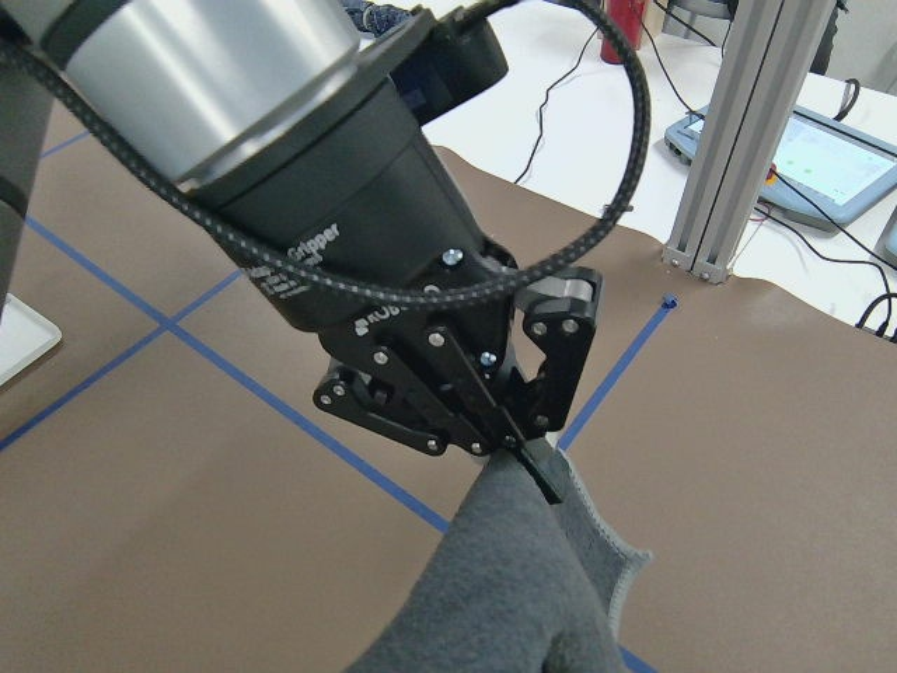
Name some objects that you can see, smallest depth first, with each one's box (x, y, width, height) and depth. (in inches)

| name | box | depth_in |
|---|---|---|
| aluminum profile post | [663, 0, 168, 283] | 19.4 |
| white plastic tray | [0, 294, 62, 92] | 26.1 |
| blue-gray tablet device | [664, 107, 233, 123] | 35.6 |

